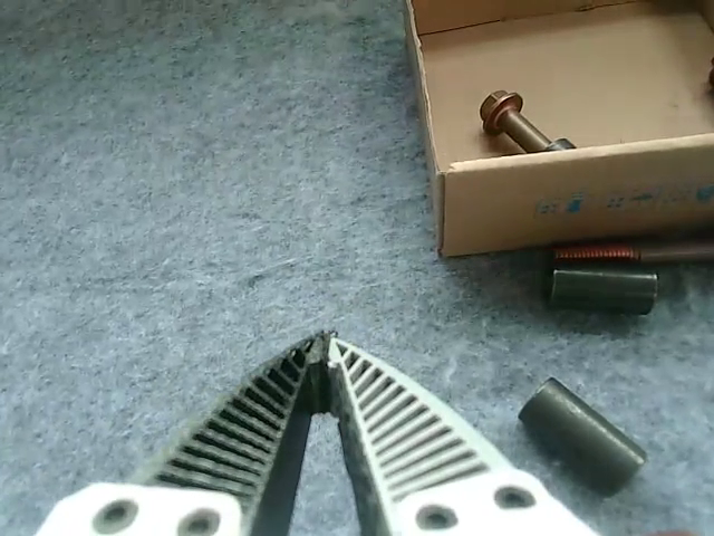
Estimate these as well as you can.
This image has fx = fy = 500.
Operator: Next, the distance between the carpet at (167, 169) and the loose sleeve at (582, 433).
a. 15 centimetres b. 23 centimetres
Robot: b. 23 centimetres
Operator: Along the viewing direction, how far away is the spot at pixel (377, 40)?
a. 19 centimetres b. 29 centimetres
Robot: b. 29 centimetres
Operator: Is the carpet at (167, 169) further away from the camera than the loose sleeve at (582, 433)?
a. Yes b. No
Robot: a. Yes
Operator: So how far away from us is the spot at pixel (634, 68) in this picture?
a. 133 centimetres b. 43 centimetres c. 76 centimetres d. 24 centimetres
Robot: d. 24 centimetres
Operator: How far does the spot at pixel (613, 306) lie from the point of view of this shot?
a. 18 centimetres b. 3 centimetres c. 5 centimetres d. 10 centimetres
Robot: a. 18 centimetres
Operator: I'm wondering how far the spot at pixel (675, 47) is from the spot at pixel (338, 286).
a. 3 centimetres b. 6 centimetres c. 20 centimetres d. 11 centimetres
Robot: c. 20 centimetres
Operator: For the spot at pixel (675, 47) and the spot at pixel (338, 286), how much farther from the camera is the first?
a. 3 centimetres b. 2 centimetres
Robot: a. 3 centimetres
